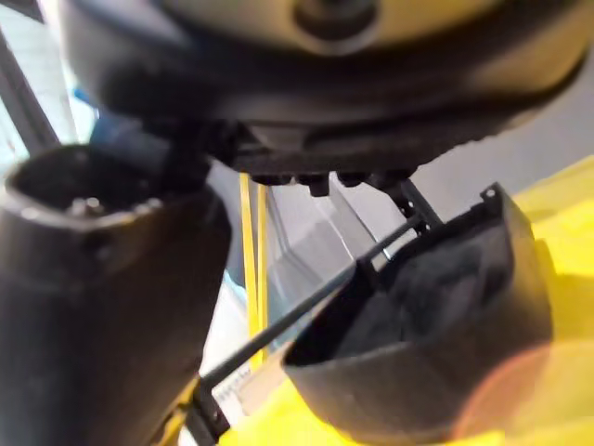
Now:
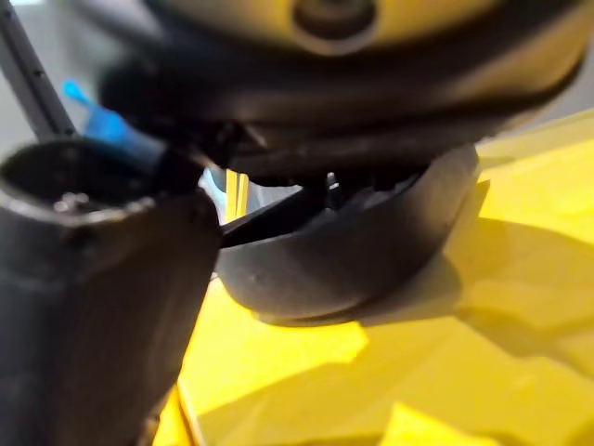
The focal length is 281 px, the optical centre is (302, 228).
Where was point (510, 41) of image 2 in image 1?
on the gripper
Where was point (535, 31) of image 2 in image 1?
on the gripper
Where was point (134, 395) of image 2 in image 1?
on the gripper
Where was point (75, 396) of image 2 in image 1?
on the gripper
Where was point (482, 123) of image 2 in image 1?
on the gripper
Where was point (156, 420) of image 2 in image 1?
on the gripper
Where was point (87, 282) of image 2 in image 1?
on the gripper
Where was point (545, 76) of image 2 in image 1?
on the gripper
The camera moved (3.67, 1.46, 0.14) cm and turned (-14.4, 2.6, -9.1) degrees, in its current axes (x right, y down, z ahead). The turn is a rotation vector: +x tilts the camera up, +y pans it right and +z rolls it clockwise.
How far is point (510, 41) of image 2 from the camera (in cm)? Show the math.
Same point in image 1: it moves with the camera, so can't triangulate
Estimated depth ≈ 4.3 cm
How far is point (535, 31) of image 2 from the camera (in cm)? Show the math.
Same point in image 1: it moves with the camera, so can't triangulate
Estimated depth ≈ 4.2 cm
